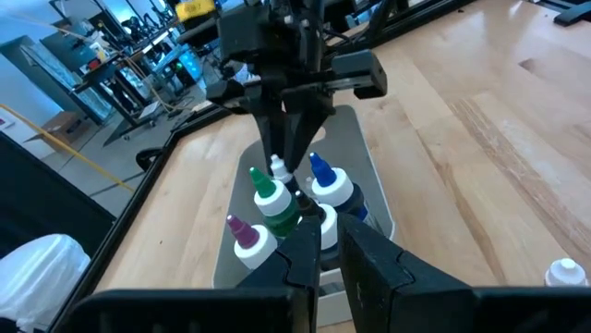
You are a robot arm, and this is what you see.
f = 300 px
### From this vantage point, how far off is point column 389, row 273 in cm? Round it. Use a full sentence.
The distance between the lens and point column 389, row 273 is 6 centimeters.

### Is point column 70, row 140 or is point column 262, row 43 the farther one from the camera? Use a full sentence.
Checking point column 70, row 140 against point column 262, row 43, the farther from the camera turns out to be point column 70, row 140.

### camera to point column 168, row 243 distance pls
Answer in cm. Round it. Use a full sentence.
From the viewpoint of this photo, point column 168, row 243 is 43 centimeters away.

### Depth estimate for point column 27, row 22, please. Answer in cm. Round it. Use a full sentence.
The distance between the lens and point column 27, row 22 is 407 centimeters.

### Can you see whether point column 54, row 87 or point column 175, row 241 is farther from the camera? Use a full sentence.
Depth comparison of point column 54, row 87 and point column 175, row 241: the farther is point column 54, row 87.

